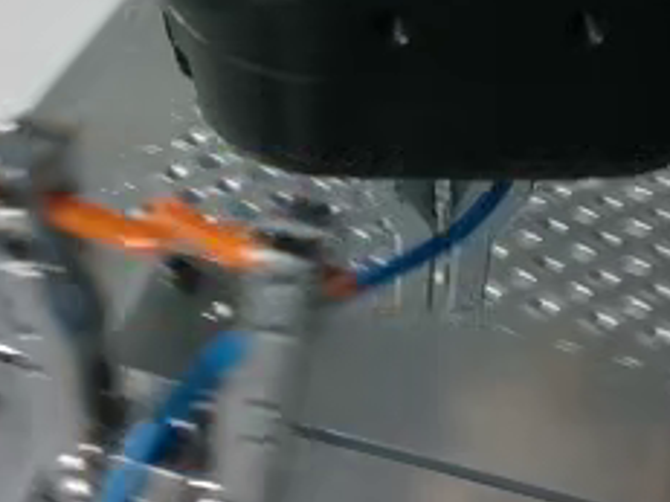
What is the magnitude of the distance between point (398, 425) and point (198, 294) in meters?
0.07

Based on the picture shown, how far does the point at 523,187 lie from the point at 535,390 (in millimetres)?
88

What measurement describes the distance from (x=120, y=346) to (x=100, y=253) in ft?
0.14

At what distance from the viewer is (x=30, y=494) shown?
0.23m

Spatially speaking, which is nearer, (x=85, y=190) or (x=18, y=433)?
(x=18, y=433)

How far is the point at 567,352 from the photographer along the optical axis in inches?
11.20

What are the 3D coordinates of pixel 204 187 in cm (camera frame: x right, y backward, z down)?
(-4.7, -31.8, -2.3)

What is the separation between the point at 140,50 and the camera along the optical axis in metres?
0.37

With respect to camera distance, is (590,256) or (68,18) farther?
(68,18)

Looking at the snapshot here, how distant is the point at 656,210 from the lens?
1.096 feet

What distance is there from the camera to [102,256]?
0.29 meters

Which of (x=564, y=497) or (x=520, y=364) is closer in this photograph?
(x=564, y=497)

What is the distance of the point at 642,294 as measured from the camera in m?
0.30

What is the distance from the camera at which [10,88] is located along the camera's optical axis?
4.590 ft

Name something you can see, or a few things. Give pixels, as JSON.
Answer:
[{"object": "blue cable", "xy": [422, 251]}, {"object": "blurred orange clip", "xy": [160, 224]}]

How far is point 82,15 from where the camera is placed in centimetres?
154.0

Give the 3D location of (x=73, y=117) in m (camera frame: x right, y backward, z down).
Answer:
(-0.098, -0.336, -0.050)

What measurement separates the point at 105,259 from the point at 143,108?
7.7 centimetres
